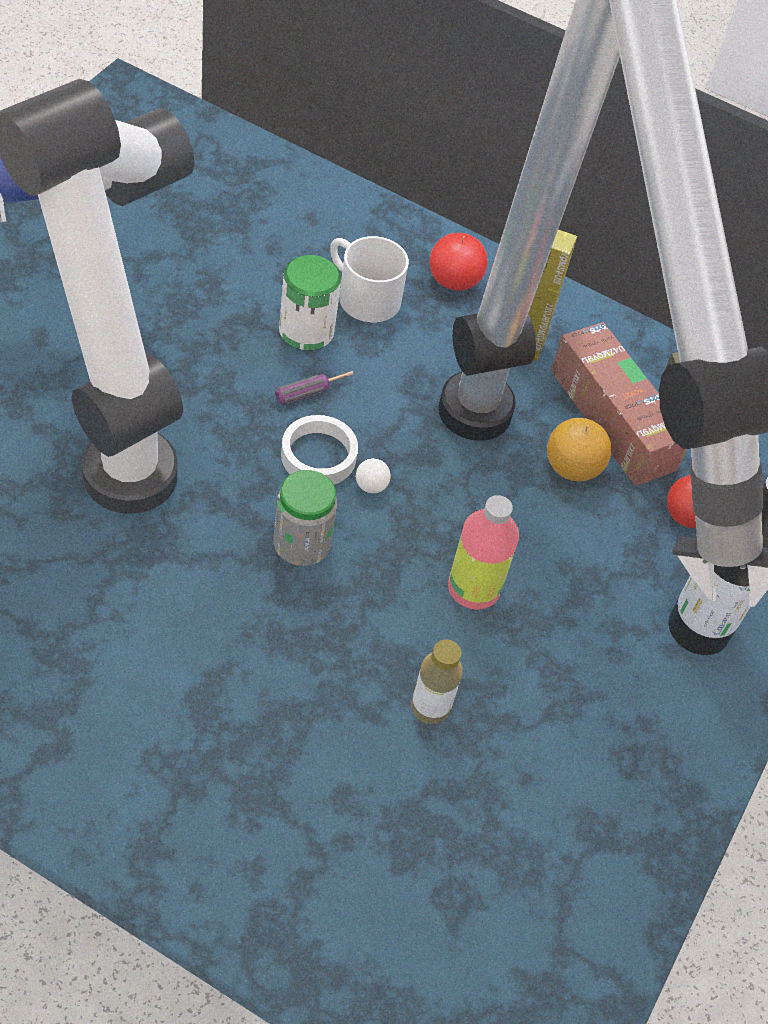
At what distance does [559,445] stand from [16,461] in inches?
26.26

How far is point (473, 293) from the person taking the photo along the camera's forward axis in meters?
1.998

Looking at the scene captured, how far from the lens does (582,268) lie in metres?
2.350

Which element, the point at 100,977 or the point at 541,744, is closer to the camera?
the point at 541,744

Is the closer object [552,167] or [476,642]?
[552,167]

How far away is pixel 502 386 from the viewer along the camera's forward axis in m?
1.798

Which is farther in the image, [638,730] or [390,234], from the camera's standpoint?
[390,234]

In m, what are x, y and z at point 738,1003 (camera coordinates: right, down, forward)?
(0.534, 0.740, 2.151)

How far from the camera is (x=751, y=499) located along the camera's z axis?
4.054 ft

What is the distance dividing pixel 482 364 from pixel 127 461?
439mm

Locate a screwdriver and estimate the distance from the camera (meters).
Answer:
(305,388), 1.834 meters

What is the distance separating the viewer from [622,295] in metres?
2.345

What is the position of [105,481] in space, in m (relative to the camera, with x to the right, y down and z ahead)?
(-0.330, -0.036, 1.693)

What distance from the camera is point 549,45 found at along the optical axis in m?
2.090

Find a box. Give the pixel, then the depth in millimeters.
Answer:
(617, 401), 1814 millimeters

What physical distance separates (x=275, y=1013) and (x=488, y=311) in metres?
0.814

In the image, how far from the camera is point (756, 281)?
2.187m

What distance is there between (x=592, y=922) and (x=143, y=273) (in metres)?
1.038

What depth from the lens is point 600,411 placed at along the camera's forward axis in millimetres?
1846
